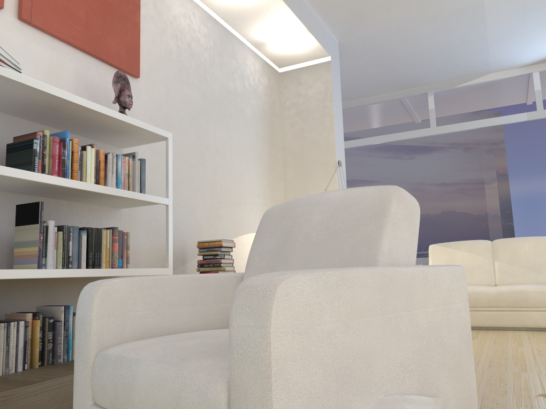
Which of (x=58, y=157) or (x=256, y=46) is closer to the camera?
(x=58, y=157)

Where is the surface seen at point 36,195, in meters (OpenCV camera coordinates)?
(-1.38, -0.05, 2.77)

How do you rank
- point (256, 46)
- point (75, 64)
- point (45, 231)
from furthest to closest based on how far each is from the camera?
point (256, 46) → point (75, 64) → point (45, 231)

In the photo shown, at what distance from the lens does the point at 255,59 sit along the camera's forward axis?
5.61 metres

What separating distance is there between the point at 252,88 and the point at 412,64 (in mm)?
2901

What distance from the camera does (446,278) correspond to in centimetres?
135

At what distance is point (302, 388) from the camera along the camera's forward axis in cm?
90

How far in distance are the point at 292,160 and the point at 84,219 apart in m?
3.31

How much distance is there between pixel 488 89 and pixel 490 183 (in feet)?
5.59

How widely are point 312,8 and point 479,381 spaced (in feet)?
14.5

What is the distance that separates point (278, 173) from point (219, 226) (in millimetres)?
1575

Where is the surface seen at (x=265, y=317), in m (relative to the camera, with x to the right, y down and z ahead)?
(-0.01, 0.21, 0.88)

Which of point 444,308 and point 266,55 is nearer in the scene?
point 444,308

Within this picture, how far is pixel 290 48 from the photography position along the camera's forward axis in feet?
18.7

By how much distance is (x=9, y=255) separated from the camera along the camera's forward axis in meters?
2.61

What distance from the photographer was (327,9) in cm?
550

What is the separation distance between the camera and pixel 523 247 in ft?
15.7

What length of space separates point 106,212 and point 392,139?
586cm

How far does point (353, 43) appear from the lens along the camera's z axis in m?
6.34

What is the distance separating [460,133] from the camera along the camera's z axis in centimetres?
1423

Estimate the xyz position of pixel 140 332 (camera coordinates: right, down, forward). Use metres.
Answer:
(-0.42, 0.41, 1.52)

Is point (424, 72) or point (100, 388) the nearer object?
point (100, 388)

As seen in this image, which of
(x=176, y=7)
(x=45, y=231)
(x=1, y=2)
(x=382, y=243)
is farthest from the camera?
(x=176, y=7)
